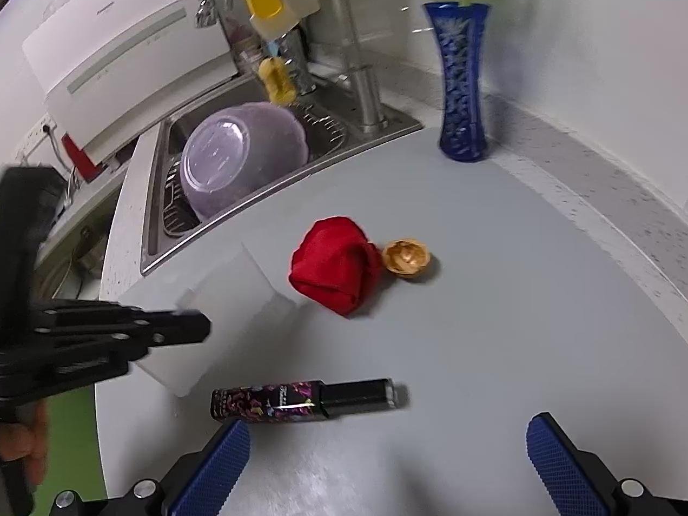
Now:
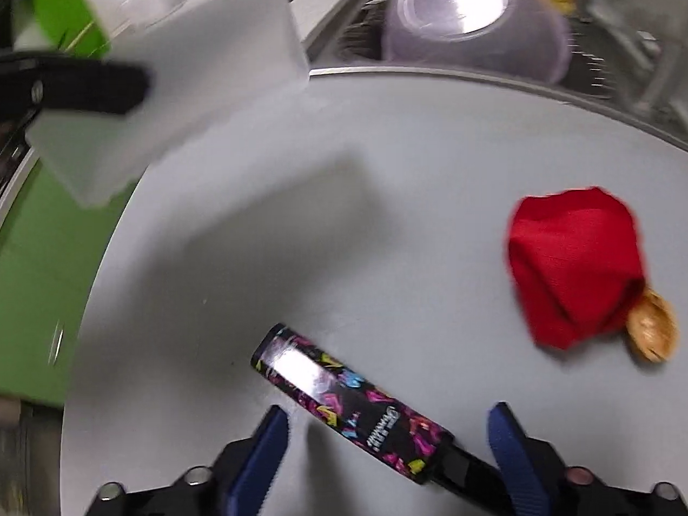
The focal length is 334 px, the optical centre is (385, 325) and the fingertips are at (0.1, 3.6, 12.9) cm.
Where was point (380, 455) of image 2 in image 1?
[291, 412]
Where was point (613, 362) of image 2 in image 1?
[400, 292]
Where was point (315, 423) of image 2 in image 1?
[258, 422]
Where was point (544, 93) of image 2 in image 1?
[298, 177]
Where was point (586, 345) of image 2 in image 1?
[377, 296]
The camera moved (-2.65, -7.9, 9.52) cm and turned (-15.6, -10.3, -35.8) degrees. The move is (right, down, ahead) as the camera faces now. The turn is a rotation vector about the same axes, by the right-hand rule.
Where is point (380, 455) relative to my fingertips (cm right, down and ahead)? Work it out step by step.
Same point in image 1: (291, 412)
Lens distortion: small
With the camera's turn undone = (291, 412) rotated by (15.6, 10.3, 35.8) degrees = (347, 273)
Shift in y = 273 − 455 = -182 px
Pixels from centre = 273 − 325 = -52 px
Depth = (focal length × move down − pixels from centre × move ahead) / shift = (334 × (-7.9) − (-52) × 9.52) / (-182) = (-2638.6 − (-495.04)) / (-182) = -2143.56 / (-182) = 11.8 cm
Right of the camera ≈ -0.2 cm
Down from the camera ≈ 4.9 cm
Offset = (right, down, depth) − fingertips = (-0.2, 4.9, 11.8) − (0.1, 3.6, 12.9) = (-0.3, 1.3, -1.1) cm
Between the fingers? yes
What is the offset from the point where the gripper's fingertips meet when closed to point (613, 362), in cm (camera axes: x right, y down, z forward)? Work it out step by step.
Same point in image 1: (400, 292)
Lens distortion: large, but it has little effect on this depth
With the camera's turn undone = (400, 292) rotated by (15.6, 10.3, 35.8) degrees = (508, 235)
Shift in y = 235 − 362 = -127 px
Pixels from centre = 235 − 325 = -90 px
Depth = (focal length × move down − pixels from centre × move ahead) / shift = (334 × (-7.9) − (-90) × 9.52) / (-127) = (-2638.6 − (-856.8)) / (-127) = -1781.8 / (-127) = 14.0 cm
Right of the camera ≈ 11.6 cm
Down from the camera ≈ 1.9 cm
Offset = (right, down, depth) − fingertips = (11.6, 1.9, 14.0) − (0.1, 3.6, 12.9) = (11.5, -1.7, 1.1) cm
Between the fingers? no
